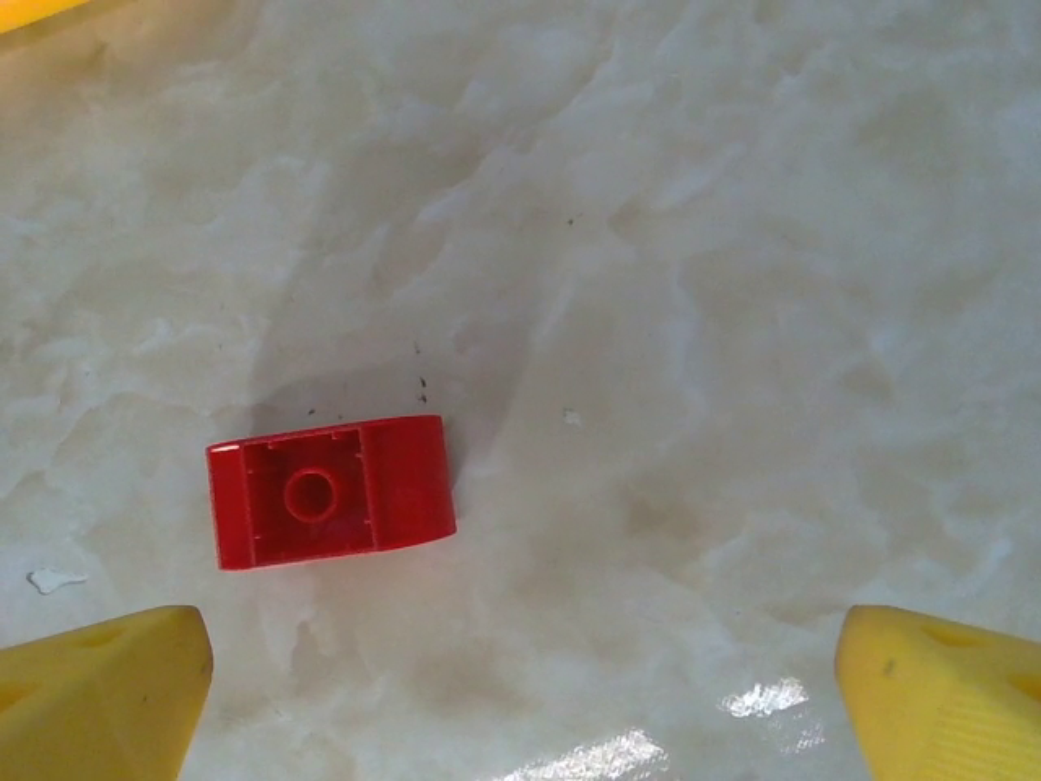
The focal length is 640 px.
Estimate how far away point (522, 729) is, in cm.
17.0
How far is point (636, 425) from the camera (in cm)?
17.6
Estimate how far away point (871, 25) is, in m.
0.182
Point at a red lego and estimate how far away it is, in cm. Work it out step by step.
Pixel: (348, 488)
Endpoints: (213, 508), (448, 476)
Span in pixels = sqrt((448 - 213)**2 + (508 - 476)**2) = 237 px
Real span ~ 5.9 cm
Distance = focal length * real span / span in pixels = 640 * 5.9 / 237 = 15.9 cm
